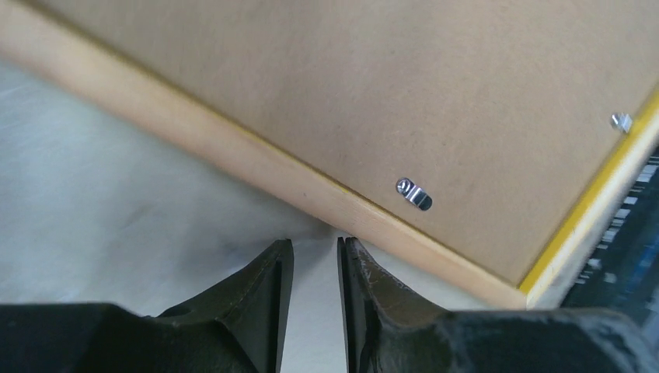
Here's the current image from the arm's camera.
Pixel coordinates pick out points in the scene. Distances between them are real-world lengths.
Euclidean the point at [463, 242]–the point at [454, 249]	0.6 cm
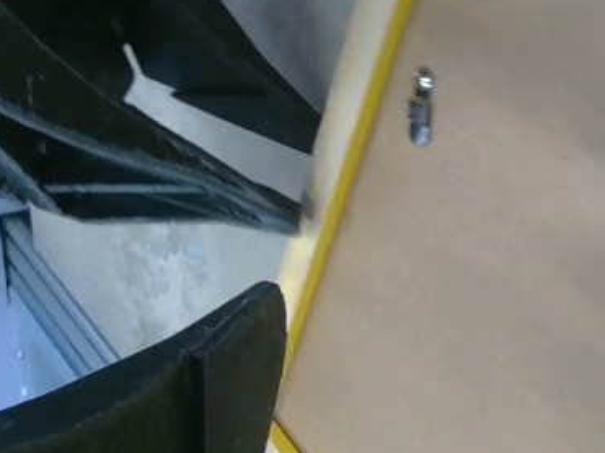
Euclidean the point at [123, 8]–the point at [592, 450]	19.7 cm
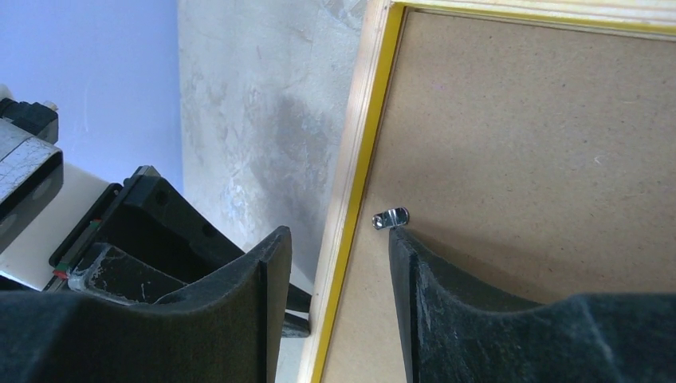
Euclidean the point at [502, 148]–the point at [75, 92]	55.8 cm
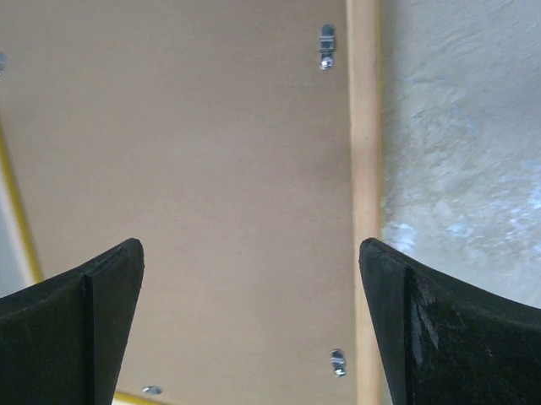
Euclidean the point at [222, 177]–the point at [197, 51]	8.6 cm
